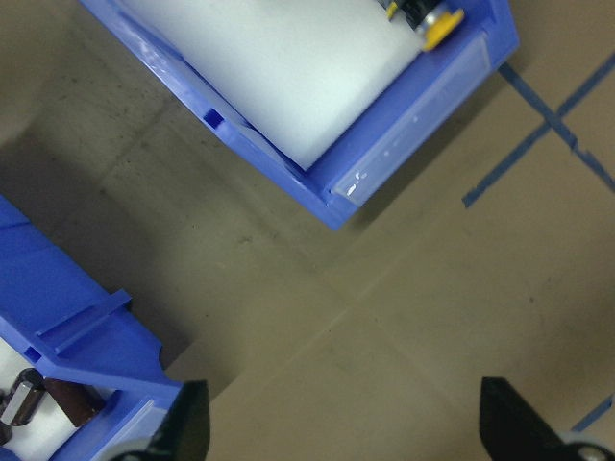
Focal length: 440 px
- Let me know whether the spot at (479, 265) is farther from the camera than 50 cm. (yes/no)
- no
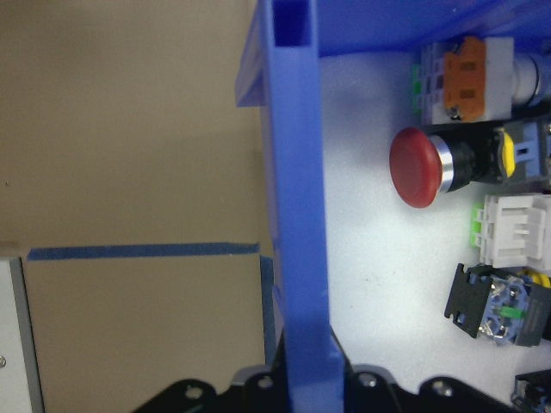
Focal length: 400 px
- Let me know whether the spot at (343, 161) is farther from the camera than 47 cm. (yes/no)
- no
